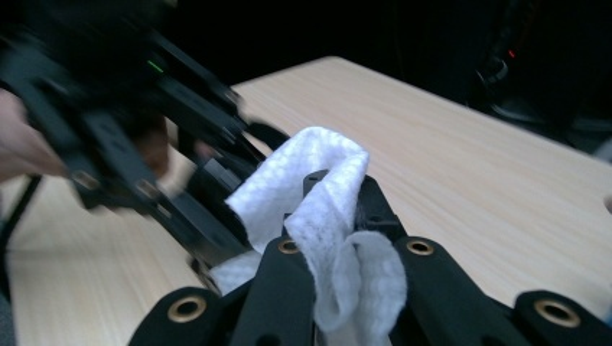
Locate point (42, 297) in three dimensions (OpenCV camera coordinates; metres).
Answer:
(-0.219, 0.104, 0.259)

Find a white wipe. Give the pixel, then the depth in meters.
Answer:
(318, 216), 0.080 meters

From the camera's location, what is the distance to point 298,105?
1.698 ft

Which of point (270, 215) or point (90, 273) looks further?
point (90, 273)

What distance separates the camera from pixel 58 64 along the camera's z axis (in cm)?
13.6

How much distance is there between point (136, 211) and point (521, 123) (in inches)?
75.60

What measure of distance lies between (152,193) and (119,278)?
194 mm

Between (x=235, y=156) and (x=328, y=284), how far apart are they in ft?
0.36

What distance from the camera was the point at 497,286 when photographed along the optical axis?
267mm

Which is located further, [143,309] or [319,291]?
[143,309]

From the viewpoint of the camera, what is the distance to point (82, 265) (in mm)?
283

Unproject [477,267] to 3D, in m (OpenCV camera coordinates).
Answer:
(0.155, 0.086, 0.282)

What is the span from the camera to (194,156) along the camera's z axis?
0.20 meters

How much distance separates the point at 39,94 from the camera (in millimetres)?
132

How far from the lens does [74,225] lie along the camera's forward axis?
319 mm

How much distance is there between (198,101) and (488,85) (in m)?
1.89

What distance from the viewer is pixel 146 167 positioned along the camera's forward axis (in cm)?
13.5

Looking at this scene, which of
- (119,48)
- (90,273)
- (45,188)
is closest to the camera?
(119,48)
